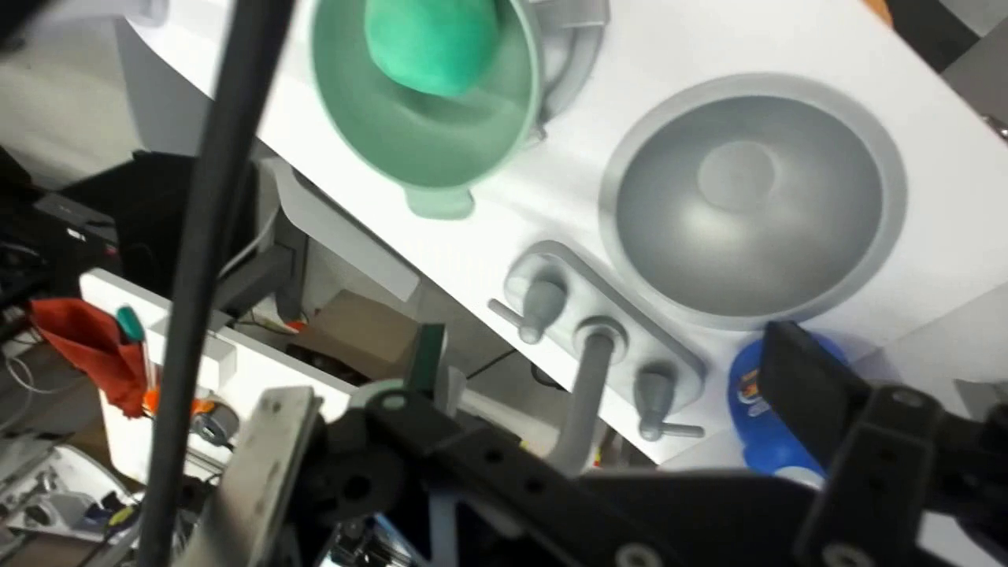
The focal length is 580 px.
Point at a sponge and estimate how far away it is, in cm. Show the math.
Position in the image: (428, 36)
Edge pixels: (368, 48), (494, 48)
Span in pixels = 494 - 368 = 126 px
Physical span ~ 5.8 cm
Distance = focal length * physical span / span in pixels = 580 * 5.8 / 126 = 26.7 cm
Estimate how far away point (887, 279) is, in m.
0.34
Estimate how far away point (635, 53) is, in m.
0.31
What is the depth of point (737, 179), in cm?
33.6
